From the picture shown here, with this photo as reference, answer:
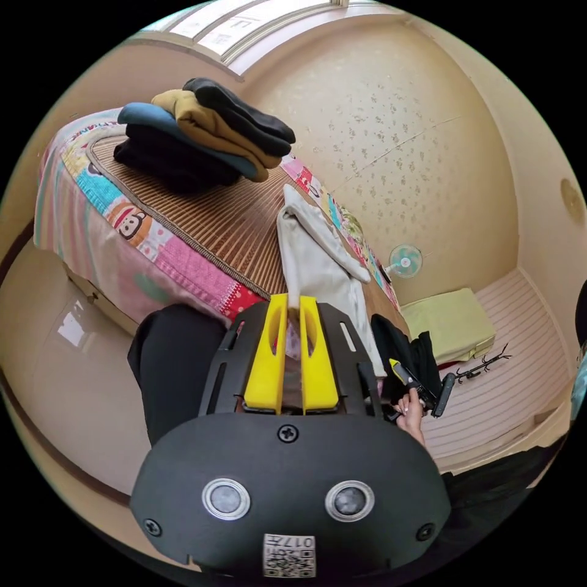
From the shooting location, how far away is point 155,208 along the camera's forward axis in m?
0.23

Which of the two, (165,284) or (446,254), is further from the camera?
(446,254)

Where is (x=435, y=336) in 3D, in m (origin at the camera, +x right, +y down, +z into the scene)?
(2.321, 0.625, 2.312)

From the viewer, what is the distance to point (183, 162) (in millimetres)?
241

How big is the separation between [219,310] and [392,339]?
0.85 metres

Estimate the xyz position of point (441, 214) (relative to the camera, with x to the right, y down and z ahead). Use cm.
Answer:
(205.3, -119.3, 174.8)

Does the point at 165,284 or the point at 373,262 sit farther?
the point at 373,262

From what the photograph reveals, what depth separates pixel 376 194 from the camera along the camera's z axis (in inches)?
72.16

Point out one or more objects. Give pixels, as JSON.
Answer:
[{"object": "shirt", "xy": [318, 262]}]

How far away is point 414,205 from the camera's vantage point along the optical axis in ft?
5.88

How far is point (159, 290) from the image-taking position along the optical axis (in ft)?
0.87

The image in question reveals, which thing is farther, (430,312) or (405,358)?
(430,312)

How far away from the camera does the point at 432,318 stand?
2.50m

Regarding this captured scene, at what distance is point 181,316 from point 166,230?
0.524 feet

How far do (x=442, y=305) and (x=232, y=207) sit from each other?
3.56 meters

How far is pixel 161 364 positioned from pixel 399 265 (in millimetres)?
2571

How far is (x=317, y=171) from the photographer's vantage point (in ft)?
5.81

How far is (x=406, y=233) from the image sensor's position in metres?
2.09
